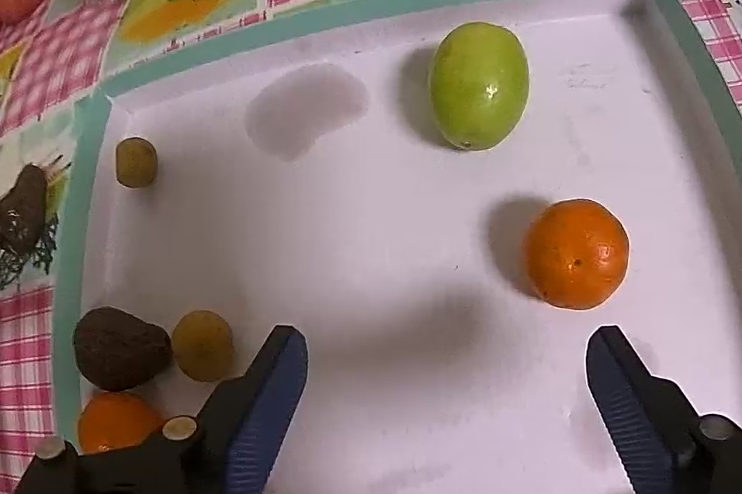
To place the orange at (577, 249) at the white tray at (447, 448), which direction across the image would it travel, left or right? Left
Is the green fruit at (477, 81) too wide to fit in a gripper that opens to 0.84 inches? Yep
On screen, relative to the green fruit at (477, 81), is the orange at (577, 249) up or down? Down
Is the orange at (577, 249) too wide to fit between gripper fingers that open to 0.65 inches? Yep
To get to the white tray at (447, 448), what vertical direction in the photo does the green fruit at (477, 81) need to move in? Down
